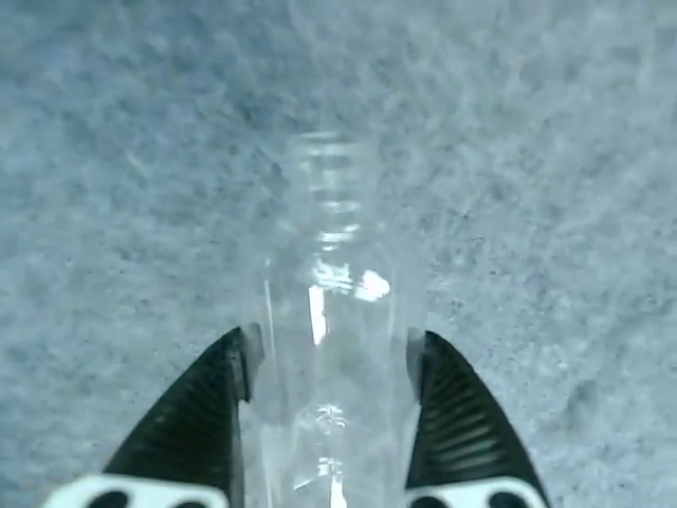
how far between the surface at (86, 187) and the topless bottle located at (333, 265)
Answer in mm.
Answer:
75 millimetres
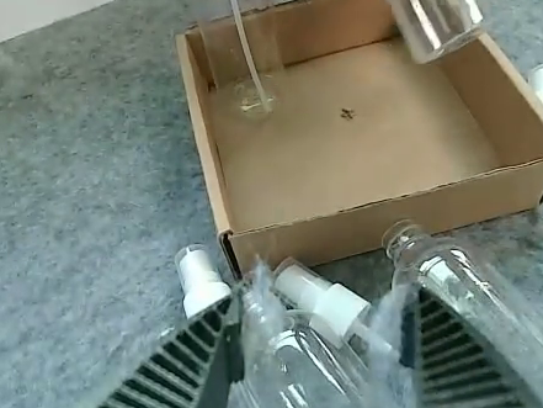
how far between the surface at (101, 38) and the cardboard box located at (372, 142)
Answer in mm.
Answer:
218 millimetres
